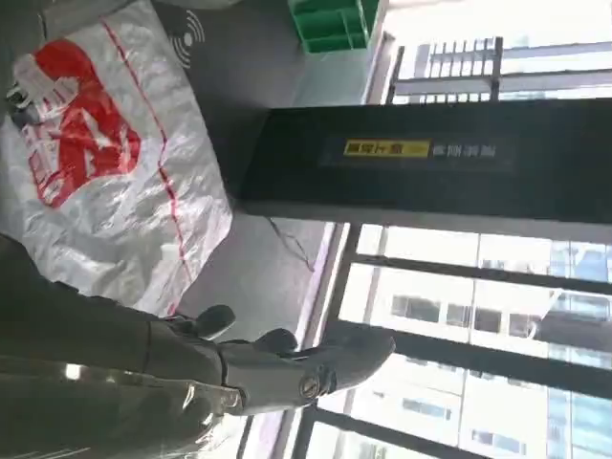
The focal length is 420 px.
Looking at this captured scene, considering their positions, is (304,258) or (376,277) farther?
(376,277)

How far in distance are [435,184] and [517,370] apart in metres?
2.614

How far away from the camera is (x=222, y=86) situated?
17.19 inches

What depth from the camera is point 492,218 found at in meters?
0.385

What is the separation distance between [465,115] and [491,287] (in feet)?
9.005

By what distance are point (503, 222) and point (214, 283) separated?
1.033ft

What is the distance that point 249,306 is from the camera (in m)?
0.596

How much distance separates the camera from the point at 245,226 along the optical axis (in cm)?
53.6

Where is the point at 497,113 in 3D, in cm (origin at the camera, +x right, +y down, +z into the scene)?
(19.4, -11.8, 43.0)

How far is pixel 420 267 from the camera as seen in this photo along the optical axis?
3.086 metres

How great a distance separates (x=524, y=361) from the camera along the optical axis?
2588 millimetres

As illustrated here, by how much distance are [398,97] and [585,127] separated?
3383mm

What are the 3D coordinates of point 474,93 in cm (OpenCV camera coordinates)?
(131.2, -106.4, 329.9)

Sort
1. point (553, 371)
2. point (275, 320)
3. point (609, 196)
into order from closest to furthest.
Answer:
point (609, 196), point (275, 320), point (553, 371)

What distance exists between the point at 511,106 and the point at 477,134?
0.147 feet

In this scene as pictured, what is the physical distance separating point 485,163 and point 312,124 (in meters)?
0.201

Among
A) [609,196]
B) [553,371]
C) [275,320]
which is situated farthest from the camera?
[553,371]

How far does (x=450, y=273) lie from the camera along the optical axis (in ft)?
9.856

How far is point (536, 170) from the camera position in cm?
38.9

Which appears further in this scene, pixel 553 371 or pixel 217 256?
pixel 553 371

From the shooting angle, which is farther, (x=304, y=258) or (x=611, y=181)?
(x=304, y=258)

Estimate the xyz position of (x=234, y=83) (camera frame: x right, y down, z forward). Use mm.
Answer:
(-80, -163, 460)

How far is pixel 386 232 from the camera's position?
132.41 inches
